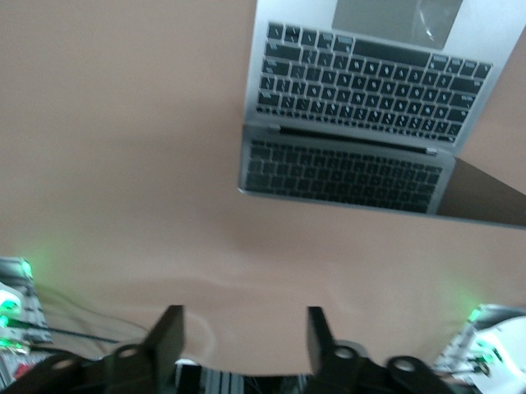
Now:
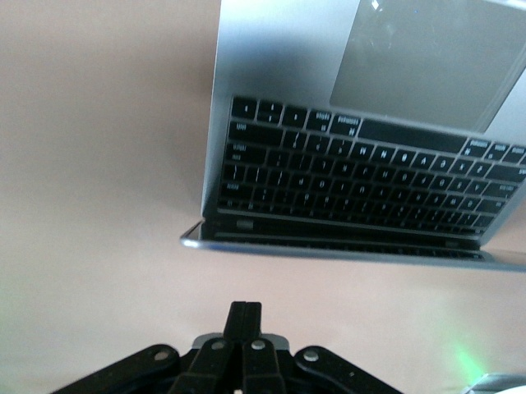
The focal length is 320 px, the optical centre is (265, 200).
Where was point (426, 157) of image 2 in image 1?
[402, 70]
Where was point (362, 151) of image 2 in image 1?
[356, 65]
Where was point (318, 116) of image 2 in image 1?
[324, 37]
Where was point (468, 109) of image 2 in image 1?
[428, 31]
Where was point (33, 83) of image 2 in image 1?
[142, 16]
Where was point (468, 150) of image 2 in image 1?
[432, 64]
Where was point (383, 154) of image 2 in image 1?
[371, 68]
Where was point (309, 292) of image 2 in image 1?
hidden
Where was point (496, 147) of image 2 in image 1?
[452, 62]
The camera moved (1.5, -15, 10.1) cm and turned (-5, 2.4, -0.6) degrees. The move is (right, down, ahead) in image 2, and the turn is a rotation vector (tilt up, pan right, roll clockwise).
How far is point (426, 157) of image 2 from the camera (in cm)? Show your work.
Match in image 1: (402, 70)
Lens distortion: small
Corrected for the turn = (402, 70) rotated by (5, -2.4, 0.6) degrees = (393, 40)
Shift in y = 40 − 157 = -117 px
Pixels from centre = 40 − 200 = -160 px
Depth = (focal length × move down − pixels from centre × move ahead) / shift = (320 × (-15) − (-160) × 10.1) / (-117) = (-4800 − (-1616)) / (-117) = -3184 / (-117) = 27.2 cm
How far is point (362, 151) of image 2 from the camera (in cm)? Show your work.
Match in image 1: (356, 65)
Lens distortion: small
Corrected for the turn = (356, 65) rotated by (5, -2.4, 0.6) degrees = (347, 33)
Shift in y = 33 − 151 = -118 px
Pixels from centre = 33 − 200 = -167 px
Depth = (focal length × move down − pixels from centre × move ahead) / shift = (320 × (-15) − (-167) × 10.1) / (-118) = (-4800 − (-1686.7)) / (-118) = -3113.3 / (-118) = 26.4 cm
